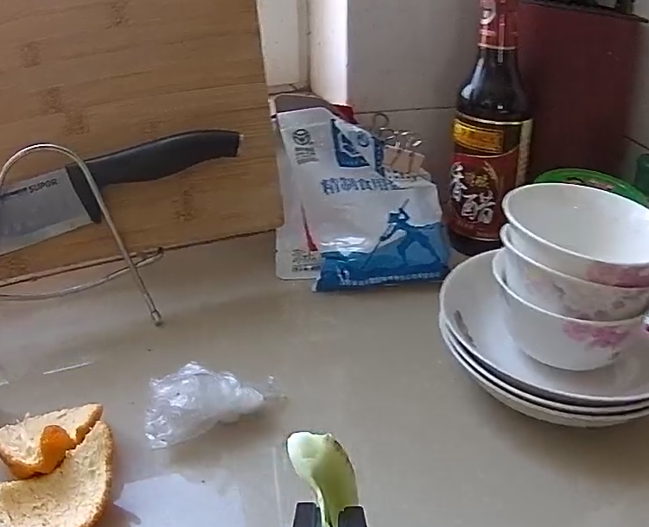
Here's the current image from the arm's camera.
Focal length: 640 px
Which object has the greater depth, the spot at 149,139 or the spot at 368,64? spot at 368,64
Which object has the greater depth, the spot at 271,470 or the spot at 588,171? spot at 588,171
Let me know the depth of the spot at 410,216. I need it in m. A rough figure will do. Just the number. 0.52
